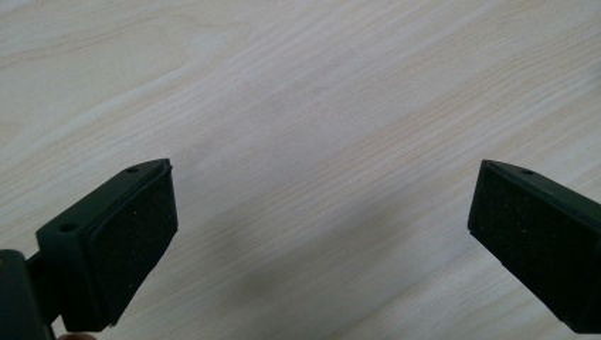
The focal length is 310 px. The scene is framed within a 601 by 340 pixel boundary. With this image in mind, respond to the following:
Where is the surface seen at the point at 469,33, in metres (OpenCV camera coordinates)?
(0.078, -0.064, 0.141)

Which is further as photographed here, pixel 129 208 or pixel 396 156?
pixel 396 156

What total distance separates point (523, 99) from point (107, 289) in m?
0.165

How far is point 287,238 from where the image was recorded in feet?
0.395

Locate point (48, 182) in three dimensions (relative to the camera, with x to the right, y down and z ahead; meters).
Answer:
(-0.101, 0.005, 0.123)

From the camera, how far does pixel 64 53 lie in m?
0.134

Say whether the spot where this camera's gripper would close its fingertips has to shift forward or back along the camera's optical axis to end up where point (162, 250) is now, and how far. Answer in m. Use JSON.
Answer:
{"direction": "back", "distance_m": 0.030}

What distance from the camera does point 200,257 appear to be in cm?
11.8

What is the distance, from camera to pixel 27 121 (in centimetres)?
12.8

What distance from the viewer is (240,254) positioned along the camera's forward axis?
119 mm

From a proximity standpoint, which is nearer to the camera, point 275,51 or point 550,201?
point 550,201

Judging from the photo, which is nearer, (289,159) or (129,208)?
(129,208)

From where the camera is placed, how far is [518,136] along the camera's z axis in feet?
0.430

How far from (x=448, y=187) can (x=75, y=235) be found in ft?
0.405

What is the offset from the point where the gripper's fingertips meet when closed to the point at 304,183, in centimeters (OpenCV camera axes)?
(-0.9, 0.3, 1.3)

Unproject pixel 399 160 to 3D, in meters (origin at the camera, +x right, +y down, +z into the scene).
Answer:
(0.041, -0.004, 0.128)

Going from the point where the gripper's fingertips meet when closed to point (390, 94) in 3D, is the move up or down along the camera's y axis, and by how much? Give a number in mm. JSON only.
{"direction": "up", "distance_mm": 35}

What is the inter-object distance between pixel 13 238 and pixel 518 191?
17.0 cm

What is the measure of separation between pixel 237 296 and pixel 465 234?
93 mm

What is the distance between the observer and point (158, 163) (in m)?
0.082

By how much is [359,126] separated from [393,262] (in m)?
0.057

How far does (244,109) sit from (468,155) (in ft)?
0.316

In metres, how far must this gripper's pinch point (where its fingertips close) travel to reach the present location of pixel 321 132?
0.025

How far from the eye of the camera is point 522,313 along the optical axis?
11.5 cm

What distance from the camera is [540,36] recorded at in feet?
0.465
